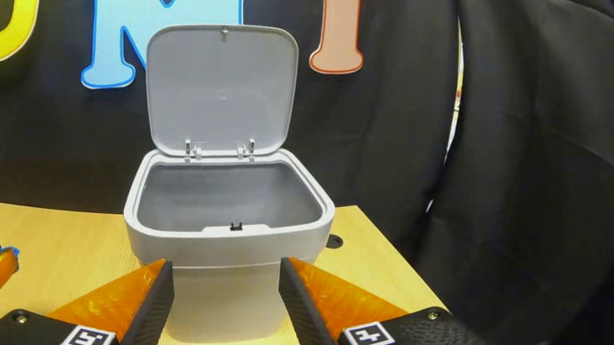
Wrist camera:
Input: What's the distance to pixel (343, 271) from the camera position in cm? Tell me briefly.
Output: From the viewpoint of this photo, pixel (343, 271) is 55.3 cm away.
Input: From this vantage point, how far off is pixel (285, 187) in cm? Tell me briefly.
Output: The z-distance from the camera to pixel (285, 187) is 39.5 cm.
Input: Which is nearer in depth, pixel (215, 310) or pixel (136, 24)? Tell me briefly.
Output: Between pixel (215, 310) and pixel (136, 24), the lens is nearest to pixel (215, 310).
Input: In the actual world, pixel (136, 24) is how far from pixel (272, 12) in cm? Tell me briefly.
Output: The straight-line distance between pixel (136, 24) and pixel (272, 12) is 27.2 cm.
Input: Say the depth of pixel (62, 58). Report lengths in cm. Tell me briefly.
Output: In camera coordinates, pixel (62, 58) has a depth of 35.0 cm.
